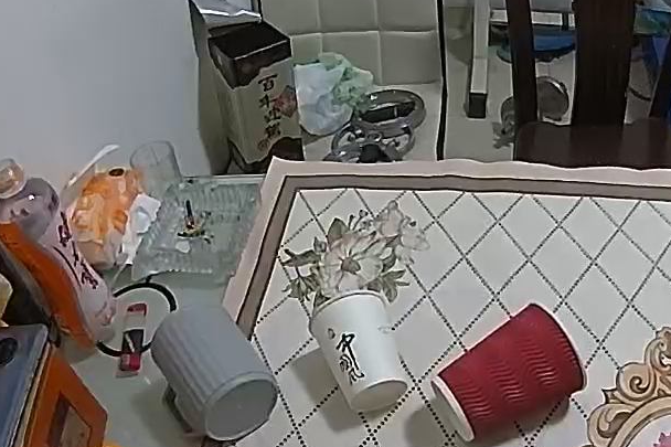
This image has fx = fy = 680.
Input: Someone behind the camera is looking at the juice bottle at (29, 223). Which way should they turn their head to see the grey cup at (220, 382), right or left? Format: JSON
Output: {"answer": "right"}
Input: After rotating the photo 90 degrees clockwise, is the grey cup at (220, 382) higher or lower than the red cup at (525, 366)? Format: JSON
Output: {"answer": "higher"}
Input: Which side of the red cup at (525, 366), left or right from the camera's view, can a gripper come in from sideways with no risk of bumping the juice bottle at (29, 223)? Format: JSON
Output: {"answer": "right"}
